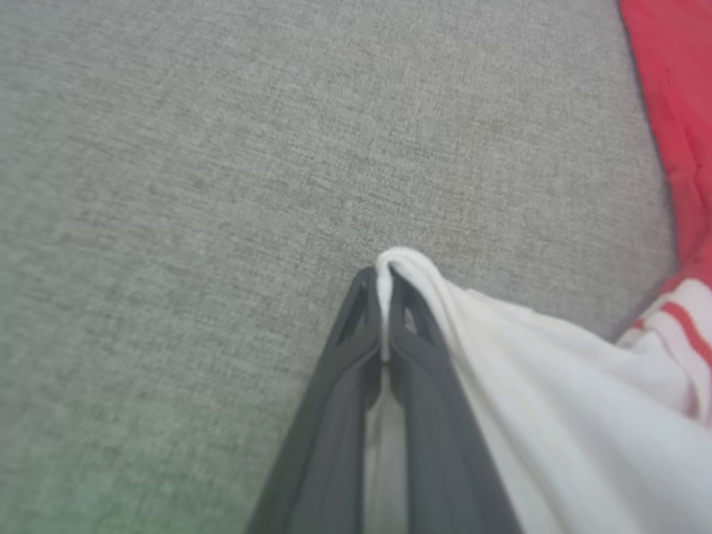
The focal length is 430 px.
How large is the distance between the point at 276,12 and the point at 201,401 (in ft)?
0.411

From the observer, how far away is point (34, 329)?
0.293ft

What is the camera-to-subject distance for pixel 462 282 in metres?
0.101

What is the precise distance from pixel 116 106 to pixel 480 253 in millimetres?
103

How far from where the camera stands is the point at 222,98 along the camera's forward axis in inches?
4.71

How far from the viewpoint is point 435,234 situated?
0.106m

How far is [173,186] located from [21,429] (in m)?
0.058

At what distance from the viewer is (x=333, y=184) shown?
110 millimetres

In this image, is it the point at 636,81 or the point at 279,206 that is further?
the point at 636,81

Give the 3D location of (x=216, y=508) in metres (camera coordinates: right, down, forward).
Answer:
(-0.025, 0.044, 0.080)

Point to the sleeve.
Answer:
[584, 435]

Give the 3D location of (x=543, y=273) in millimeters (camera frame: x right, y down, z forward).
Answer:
(48, 2, 103)

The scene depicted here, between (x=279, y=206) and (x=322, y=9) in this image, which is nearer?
(x=279, y=206)

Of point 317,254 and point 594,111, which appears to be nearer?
point 317,254

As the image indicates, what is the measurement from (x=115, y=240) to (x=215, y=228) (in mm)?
21

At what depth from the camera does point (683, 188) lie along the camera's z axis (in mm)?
119

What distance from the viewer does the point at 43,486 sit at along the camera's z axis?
0.260 ft

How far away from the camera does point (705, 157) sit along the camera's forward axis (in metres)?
0.130
